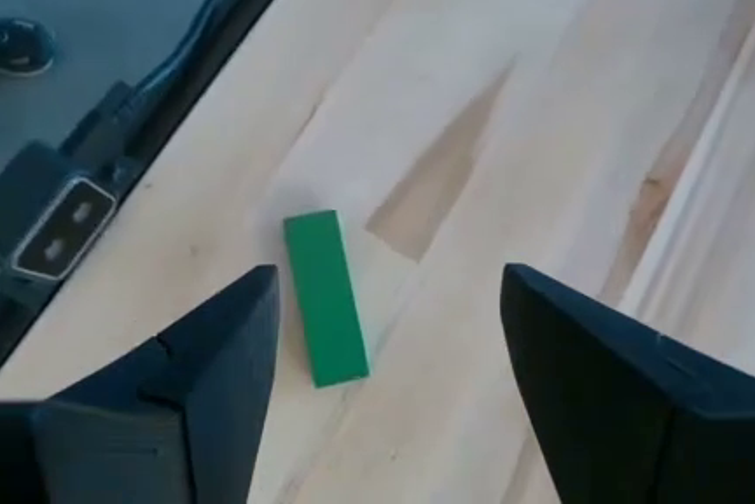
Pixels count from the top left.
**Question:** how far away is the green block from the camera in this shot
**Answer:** 25.1 centimeters

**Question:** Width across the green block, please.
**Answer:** 2.5 centimeters

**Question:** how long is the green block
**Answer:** 7.5 centimeters

